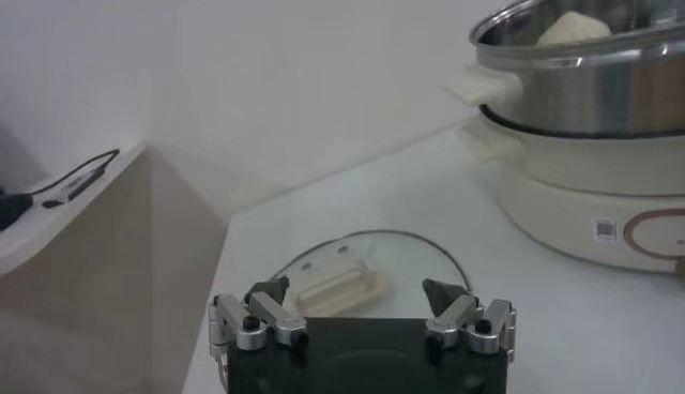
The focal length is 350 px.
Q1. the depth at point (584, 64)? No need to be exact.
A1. 24 cm

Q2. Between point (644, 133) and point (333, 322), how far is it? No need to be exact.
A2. 25 cm

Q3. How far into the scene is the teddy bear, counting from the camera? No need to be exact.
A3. No teddy bear visible

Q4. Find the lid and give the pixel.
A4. (363, 268)

